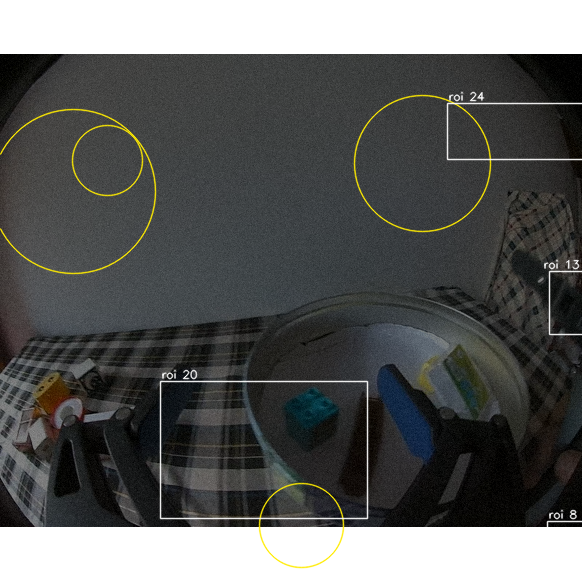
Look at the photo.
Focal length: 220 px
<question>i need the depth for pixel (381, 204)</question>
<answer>32.5 cm</answer>
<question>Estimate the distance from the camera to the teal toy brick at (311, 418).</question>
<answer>13.8 cm</answer>
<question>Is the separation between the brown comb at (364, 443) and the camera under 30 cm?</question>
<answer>yes</answer>
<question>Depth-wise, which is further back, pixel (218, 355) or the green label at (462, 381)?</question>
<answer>pixel (218, 355)</answer>
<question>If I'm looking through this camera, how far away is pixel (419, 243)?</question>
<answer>36.7 cm</answer>
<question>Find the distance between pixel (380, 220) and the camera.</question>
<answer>33.7 cm</answer>
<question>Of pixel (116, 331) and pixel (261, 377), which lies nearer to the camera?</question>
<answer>pixel (261, 377)</answer>
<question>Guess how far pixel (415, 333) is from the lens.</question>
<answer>26.8 cm</answer>
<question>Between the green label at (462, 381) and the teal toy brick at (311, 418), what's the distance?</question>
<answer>13.9 cm</answer>
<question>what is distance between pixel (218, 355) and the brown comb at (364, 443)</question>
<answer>21.3 cm</answer>
